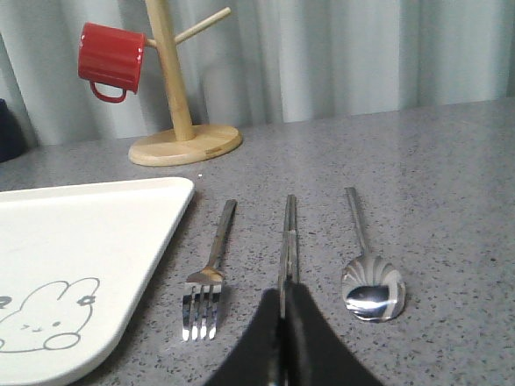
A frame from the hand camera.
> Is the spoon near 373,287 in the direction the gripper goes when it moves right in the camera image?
Yes
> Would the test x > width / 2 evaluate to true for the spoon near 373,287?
Yes
